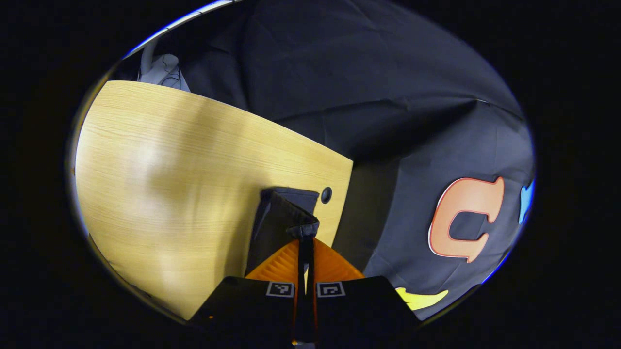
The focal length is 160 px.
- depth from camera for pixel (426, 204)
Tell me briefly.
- Maybe 376 mm.
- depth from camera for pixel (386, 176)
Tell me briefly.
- Maybe 497 mm.
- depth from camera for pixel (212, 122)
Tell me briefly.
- Maybe 198 mm.
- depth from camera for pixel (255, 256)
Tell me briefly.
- Maybe 273 mm.
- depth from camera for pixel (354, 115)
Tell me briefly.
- Maybe 554 mm.
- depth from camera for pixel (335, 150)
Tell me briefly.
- Maybe 671 mm.
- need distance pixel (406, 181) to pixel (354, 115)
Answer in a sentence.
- It comes to 345 mm.
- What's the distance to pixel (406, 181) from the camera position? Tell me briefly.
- 433 mm, roughly.
